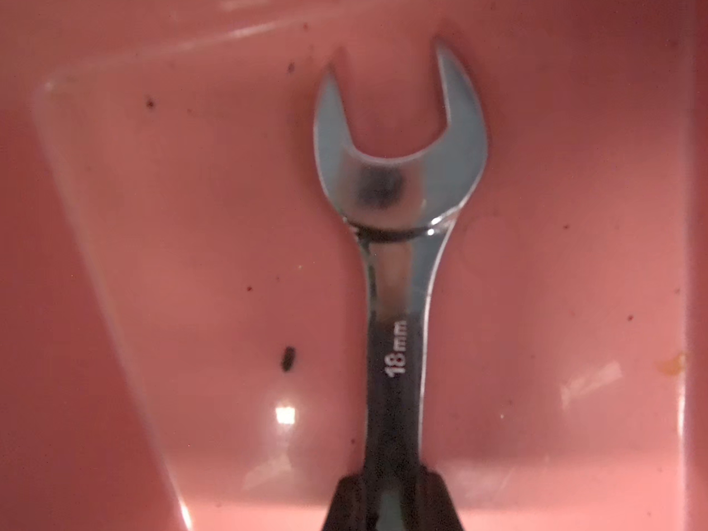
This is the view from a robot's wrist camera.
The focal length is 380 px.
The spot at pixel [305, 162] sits 8.1 cm from the camera.
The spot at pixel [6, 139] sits 7.6 cm from the camera.
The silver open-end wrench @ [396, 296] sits 8.2 cm from the camera.
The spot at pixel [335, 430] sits 9.3 cm from the camera.
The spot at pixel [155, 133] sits 8.1 cm from the camera.
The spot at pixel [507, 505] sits 9.4 cm from the camera.
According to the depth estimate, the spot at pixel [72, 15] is 7.4 cm from the camera.
